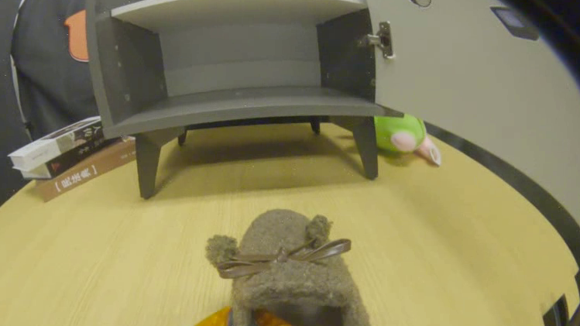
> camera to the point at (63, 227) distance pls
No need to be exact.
24 centimeters
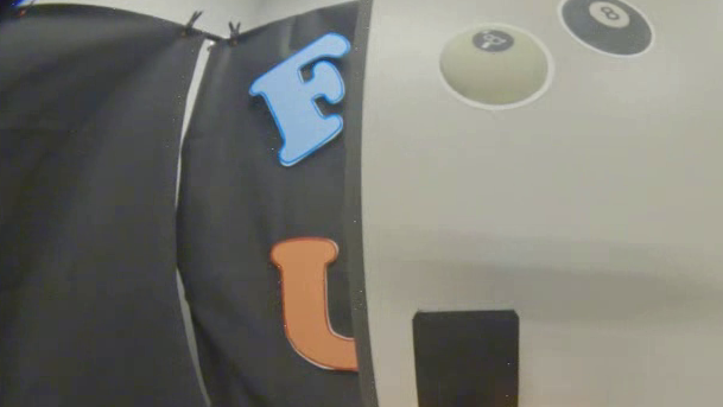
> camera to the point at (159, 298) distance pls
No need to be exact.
83 centimeters
